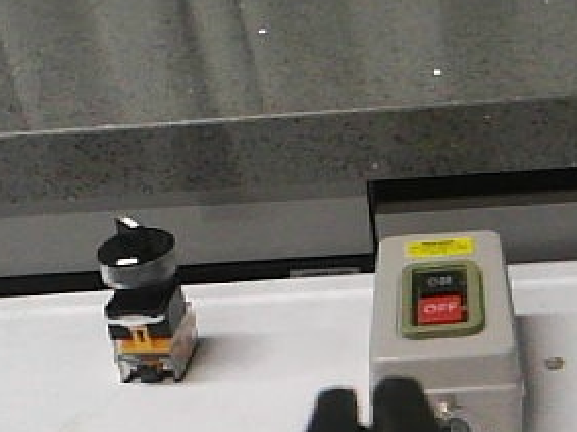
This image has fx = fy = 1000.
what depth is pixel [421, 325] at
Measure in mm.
389 millimetres

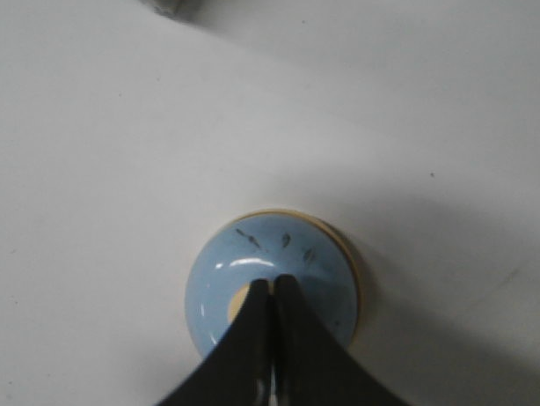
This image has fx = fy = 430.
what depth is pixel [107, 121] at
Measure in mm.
181 millimetres

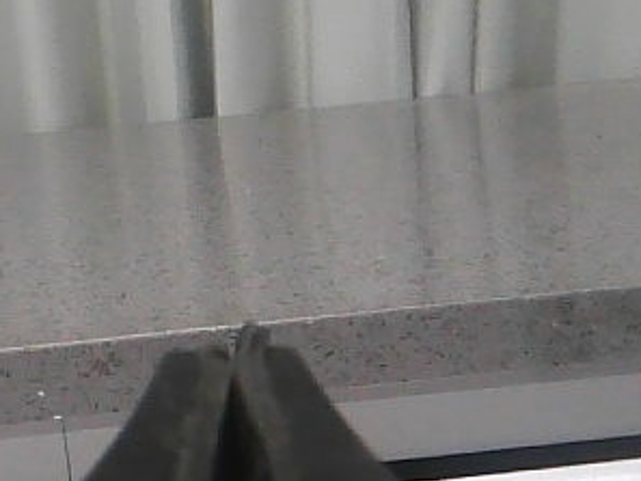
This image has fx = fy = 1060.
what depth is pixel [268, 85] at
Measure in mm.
1126 millimetres

